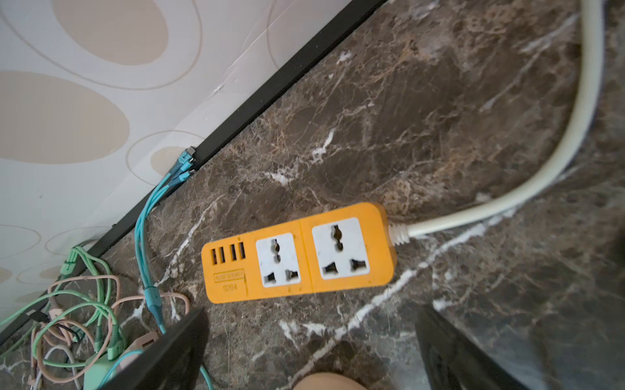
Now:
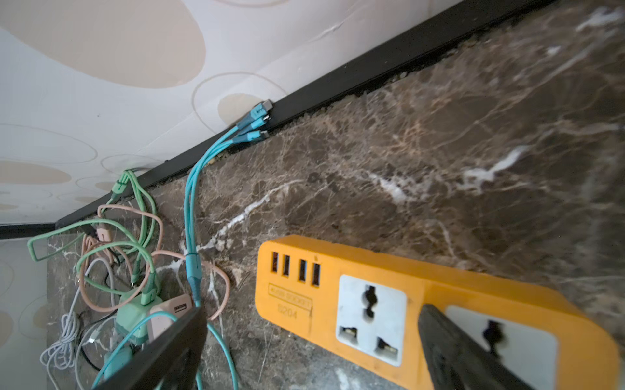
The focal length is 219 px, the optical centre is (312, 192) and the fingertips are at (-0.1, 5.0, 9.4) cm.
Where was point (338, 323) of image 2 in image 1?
[262, 275]
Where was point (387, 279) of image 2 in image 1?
[280, 230]
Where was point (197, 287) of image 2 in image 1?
[158, 313]
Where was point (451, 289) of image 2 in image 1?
[311, 218]
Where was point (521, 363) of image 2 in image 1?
[350, 240]
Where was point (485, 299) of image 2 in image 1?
[326, 215]
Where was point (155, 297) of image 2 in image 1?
[122, 351]
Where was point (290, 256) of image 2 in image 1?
[223, 246]
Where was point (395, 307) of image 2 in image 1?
[289, 244]
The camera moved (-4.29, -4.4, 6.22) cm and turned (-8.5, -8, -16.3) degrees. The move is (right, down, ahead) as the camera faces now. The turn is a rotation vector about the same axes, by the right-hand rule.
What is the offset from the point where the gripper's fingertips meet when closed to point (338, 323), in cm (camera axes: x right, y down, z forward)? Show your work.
In image 1: (262, 275)
Lens distortion: small
Without the rotation = (262, 275) rotated by (8.5, 8, 16.3) degrees = (279, 226)
Disparity in y = 226 - 323 = -97 px
Pixels from centre = 226 - 192 = 34 px
Depth = (focal length · move down - pixels from centre · move ahead) / disparity = (219 · (-4.4) - 34 · 6.22) / (-97) = (-963.6 - 211.48) / (-97) = -1175.08 / (-97) = 12.1 cm
Right of the camera ≈ 1.5 cm
Down from the camera ≈ 6.8 cm
From the fingertips = (right, down, depth) - fingertips = (1.5, 6.8, 12.1) - (-0.1, 5.0, 9.4) = (1.6, 1.8, 2.7) cm
Would the fingertips close on that exact spot? no
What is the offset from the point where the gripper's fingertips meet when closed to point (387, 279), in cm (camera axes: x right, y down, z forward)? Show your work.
In image 1: (280, 230)
Lens distortion: small
Without the rotation = (280, 230) rotated by (8.5, 8, 16.3) degrees = (306, 191)
Disparity in y = 191 - 279 = -88 px
Pixels from centre = 191 - 192 = -1 px
Depth = (focal length · move down - pixels from centre · move ahead) / disparity = (219 · (-4.4) - (-1) · 6.22) / (-88) = (-963.6 - (-6.22)) / (-88) = -957.38 / (-88) = 10.9 cm
Right of the camera ≈ 3.7 cm
Down from the camera ≈ 4.1 cm
From the fingertips = (right, down, depth) - fingertips = (3.7, 4.1, 10.9) - (-0.1, 5.0, 9.4) = (3.8, -0.9, 1.5) cm
Would the fingertips close on that exact spot? no
